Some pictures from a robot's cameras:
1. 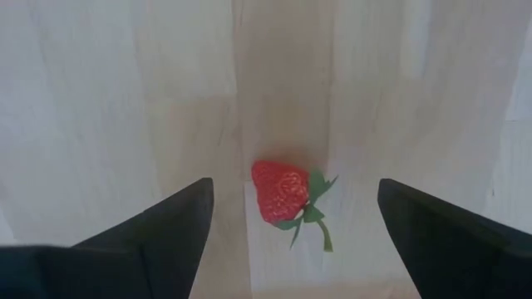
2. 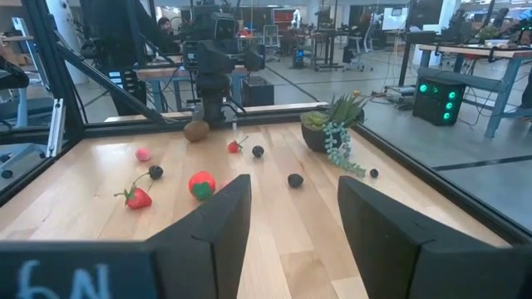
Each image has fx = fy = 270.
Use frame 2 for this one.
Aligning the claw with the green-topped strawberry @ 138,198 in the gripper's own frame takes 8 in to the left and 6 in down.
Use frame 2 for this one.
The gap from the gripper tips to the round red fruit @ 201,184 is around 13 in.
